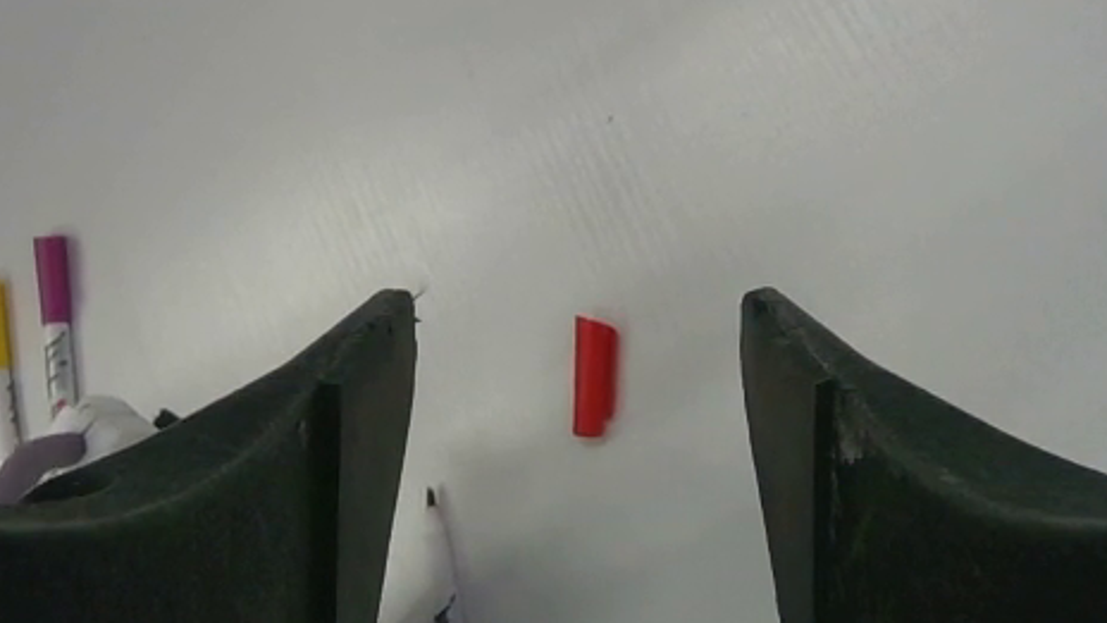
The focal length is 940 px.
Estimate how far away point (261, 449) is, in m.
0.09
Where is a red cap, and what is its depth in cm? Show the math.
Position in the image: (597, 340)
Endpoints: (594, 438), (597, 321)
Span in pixels = √((597 - 594)² + (438 - 321)²) = 117 px
Real span ≈ 4.0 cm
Depth = focal length · real span / span in pixels = 940 · 4.0 / 117 = 32.1 cm
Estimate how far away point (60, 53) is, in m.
0.44
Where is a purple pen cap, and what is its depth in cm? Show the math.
Position in the image: (51, 251)
Endpoints: (50, 235), (55, 320)
Span in pixels = √((55 - 50)² + (320 - 235)²) = 85 px
Real span ≈ 3.8 cm
Depth = focal length · real span / span in pixels = 940 · 3.8 / 85 = 42.0 cm
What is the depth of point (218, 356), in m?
0.39
